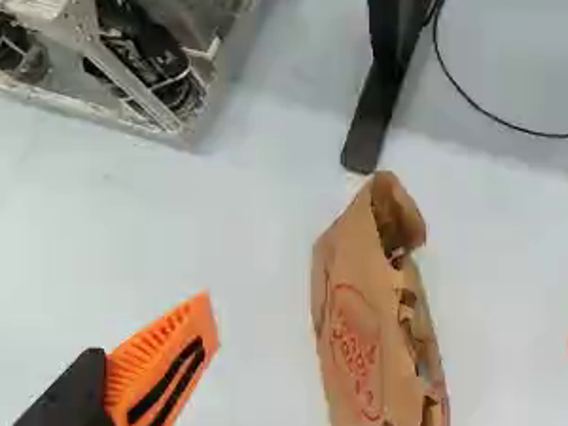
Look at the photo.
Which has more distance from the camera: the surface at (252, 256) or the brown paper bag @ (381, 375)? Of the brown paper bag @ (381, 375) and the surface at (252, 256), the camera is farther from the surface at (252, 256).
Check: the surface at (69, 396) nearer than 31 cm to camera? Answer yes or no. yes
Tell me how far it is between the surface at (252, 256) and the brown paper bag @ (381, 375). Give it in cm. From the surface at (252, 256) to the brown paper bag @ (381, 375) it is 40.4 cm.
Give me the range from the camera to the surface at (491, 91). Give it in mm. The estimated depth of the surface at (491, 91) from the camera is 836 mm.
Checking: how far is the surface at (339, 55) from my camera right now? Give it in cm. The surface at (339, 55) lies at roughly 92.9 cm from the camera.
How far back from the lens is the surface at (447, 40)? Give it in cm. The surface at (447, 40) appears at a camera distance of 88.8 cm.
